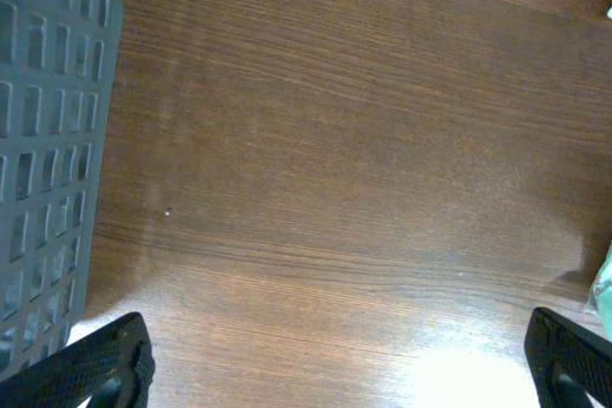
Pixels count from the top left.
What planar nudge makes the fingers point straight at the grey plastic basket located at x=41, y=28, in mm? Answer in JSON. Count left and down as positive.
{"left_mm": 169, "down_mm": -63}
